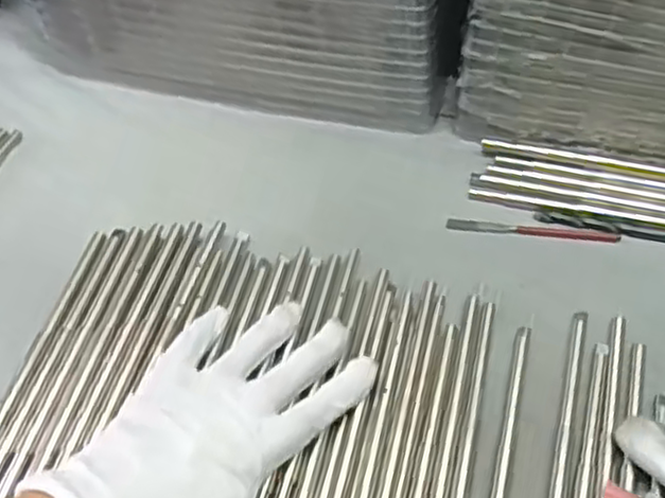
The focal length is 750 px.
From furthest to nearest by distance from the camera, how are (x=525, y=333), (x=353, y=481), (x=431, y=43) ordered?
(x=431, y=43) → (x=525, y=333) → (x=353, y=481)

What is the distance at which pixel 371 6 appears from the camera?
44.7 cm

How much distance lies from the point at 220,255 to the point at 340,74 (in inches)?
5.73

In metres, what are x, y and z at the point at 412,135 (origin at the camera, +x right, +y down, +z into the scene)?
(0.055, -0.079, 0.514)

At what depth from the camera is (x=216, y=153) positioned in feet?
1.68

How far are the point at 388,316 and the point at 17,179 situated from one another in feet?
0.87

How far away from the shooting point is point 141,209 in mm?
481

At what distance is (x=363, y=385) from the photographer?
1.273 feet

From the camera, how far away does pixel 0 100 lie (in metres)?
0.55

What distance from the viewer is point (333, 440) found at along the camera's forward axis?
38.8cm

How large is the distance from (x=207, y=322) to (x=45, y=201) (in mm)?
148

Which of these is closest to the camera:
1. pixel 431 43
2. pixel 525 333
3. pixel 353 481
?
pixel 353 481

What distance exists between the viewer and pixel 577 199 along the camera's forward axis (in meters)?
0.47

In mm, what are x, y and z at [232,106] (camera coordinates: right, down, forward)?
(-69, -101, 535)

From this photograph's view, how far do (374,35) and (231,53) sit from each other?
100 mm

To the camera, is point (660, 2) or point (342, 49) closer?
point (660, 2)

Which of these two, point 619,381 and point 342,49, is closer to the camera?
point 619,381

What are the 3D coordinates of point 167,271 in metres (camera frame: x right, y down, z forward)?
(-0.096, 0.013, 0.448)

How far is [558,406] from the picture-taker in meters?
0.39

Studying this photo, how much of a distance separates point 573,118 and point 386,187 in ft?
0.42

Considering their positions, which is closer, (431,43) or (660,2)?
(660,2)

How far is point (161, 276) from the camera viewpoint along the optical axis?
0.45 metres

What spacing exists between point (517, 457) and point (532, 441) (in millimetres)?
12
